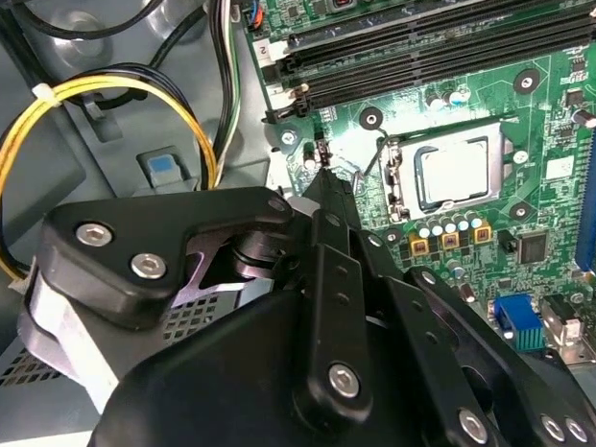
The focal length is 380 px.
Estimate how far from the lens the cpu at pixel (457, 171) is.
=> 201 mm.
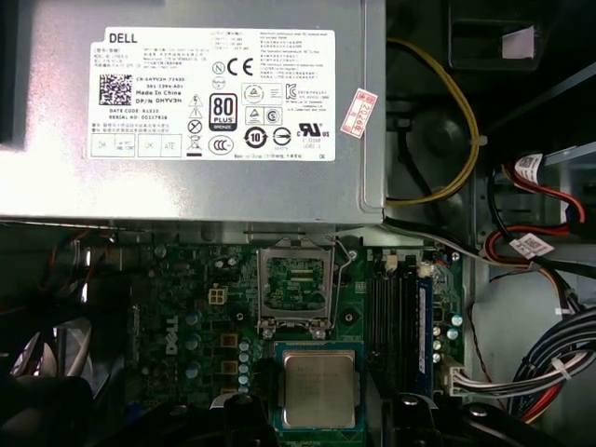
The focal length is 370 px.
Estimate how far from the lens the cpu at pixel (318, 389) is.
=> 151 mm.
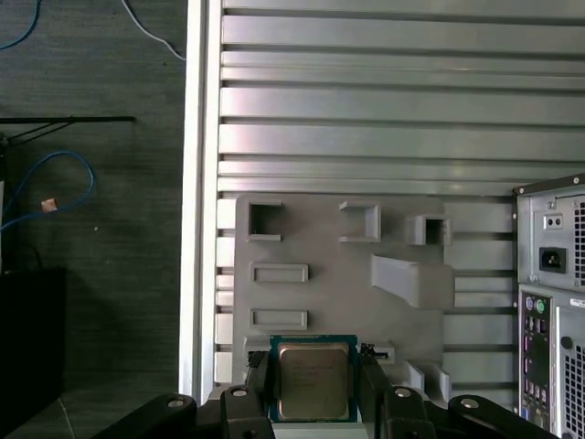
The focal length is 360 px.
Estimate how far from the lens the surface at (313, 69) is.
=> 390 mm.
